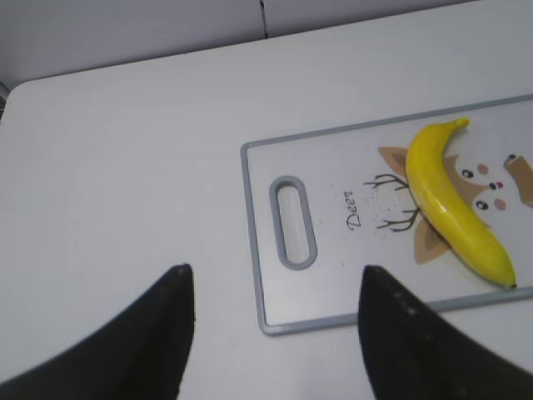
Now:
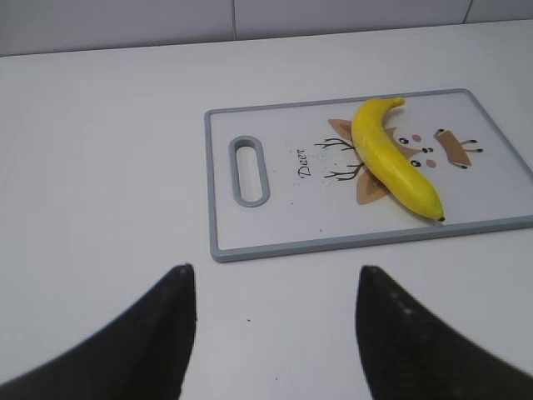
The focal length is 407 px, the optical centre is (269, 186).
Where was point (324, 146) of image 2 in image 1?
[375, 185]
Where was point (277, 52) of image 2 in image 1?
[317, 53]
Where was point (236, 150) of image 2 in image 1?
[278, 194]
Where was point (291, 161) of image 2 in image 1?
[338, 207]
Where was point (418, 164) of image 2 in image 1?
[485, 206]
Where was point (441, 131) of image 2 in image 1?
[512, 157]
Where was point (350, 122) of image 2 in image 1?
[404, 152]
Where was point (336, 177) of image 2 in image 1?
[390, 228]
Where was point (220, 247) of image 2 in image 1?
[268, 321]
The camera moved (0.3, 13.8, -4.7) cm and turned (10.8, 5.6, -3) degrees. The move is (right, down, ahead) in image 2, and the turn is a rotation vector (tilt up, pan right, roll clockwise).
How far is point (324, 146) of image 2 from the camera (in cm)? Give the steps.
Same point in image 1: (375, 185)
Lens distortion: small
Corrected for the turn = (375, 185) rotated by (-10.8, -5.6, 3) degrees = (333, 266)
Parallax in y = 266 - 146 = 120 px
Pixels from centre = 266 - 186 = 80 px
Depth = (focal length · move down - pixels from centre · move ahead) / parallax = (407 · 13.8 - 80 · (-4.7)) / 120 = (5616.6 - (-376)) / 120 = 5992.6 / 120 = 49.9 cm
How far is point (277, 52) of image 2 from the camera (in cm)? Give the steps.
Same point in image 1: (317, 53)
Lens distortion: small
Corrected for the turn = (317, 53) rotated by (-10.8, -5.6, 3) degrees = (280, 136)
Parallax in y = 136 - 52 = 84 px
Pixels from centre = 136 - 186 = -50 px
Depth = (focal length · move down - pixels from centre · move ahead) / parallax = (407 · 13.8 - (-50) · (-4.7)) / 84 = (5616.6 - 235) / 84 = 5381.6 / 84 = 64.1 cm
